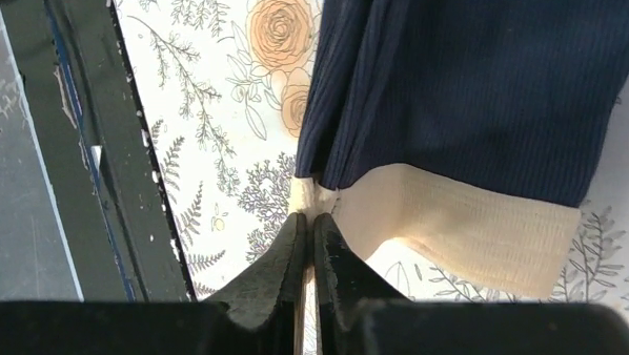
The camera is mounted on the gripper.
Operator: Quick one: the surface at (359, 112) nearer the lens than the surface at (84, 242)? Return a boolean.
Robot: true
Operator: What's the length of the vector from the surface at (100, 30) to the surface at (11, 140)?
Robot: 0.151 meters
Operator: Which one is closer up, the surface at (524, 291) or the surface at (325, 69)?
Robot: the surface at (325, 69)
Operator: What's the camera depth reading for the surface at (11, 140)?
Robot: 0.371 meters
